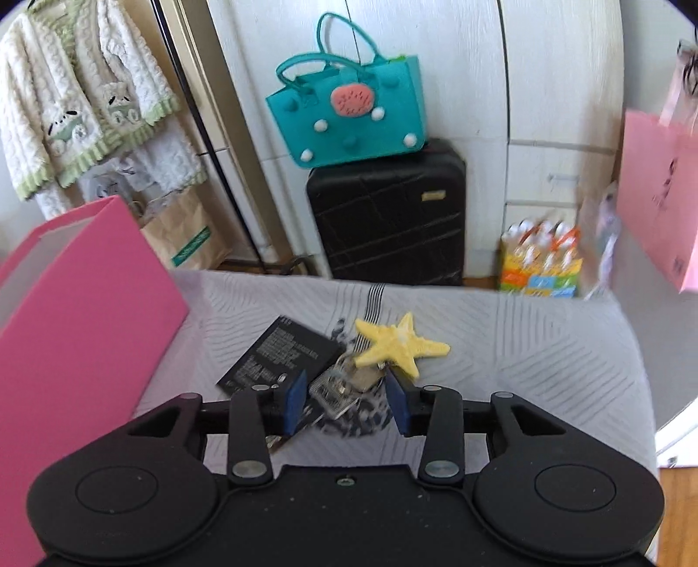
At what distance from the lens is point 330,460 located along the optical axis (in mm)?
144

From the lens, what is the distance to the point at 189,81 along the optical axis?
790 millimetres

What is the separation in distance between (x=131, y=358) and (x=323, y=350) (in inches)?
5.12

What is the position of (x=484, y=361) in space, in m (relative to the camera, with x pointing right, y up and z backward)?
(0.075, -0.031, -0.161)

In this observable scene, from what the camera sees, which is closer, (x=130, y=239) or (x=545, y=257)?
(x=130, y=239)

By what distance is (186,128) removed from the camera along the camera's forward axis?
924mm

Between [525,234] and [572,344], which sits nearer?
[572,344]

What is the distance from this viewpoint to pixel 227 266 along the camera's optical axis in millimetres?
1316

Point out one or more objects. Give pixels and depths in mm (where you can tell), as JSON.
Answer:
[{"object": "black battery", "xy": [279, 353], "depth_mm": 184}, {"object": "pink paper bag", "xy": [655, 192]}, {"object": "teal bag", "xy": [349, 100], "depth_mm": 532}, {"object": "black suitcase", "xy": [388, 209], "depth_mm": 674}, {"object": "grey patterned bed cover", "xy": [501, 344], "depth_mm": 166}, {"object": "yellow starfish", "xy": [399, 343], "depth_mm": 168}]

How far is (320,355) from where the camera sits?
179 mm

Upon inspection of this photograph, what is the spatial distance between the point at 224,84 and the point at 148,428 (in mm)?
1156

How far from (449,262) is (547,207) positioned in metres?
0.393

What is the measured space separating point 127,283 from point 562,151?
3.121 ft

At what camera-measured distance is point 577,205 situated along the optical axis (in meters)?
0.755

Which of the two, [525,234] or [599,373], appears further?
[525,234]

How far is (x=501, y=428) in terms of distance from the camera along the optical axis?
7.1 centimetres

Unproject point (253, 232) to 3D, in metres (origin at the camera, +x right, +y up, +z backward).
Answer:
(-0.373, 0.290, -1.261)

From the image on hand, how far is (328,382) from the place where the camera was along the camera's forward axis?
17.2 centimetres
